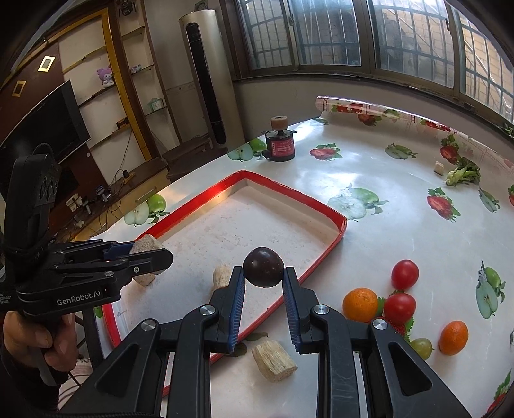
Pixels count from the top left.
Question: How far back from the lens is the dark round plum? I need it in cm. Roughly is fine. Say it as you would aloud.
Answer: Eleven centimetres

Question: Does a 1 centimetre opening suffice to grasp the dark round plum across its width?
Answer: No

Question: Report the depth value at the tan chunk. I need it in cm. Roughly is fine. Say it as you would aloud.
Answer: Twenty centimetres

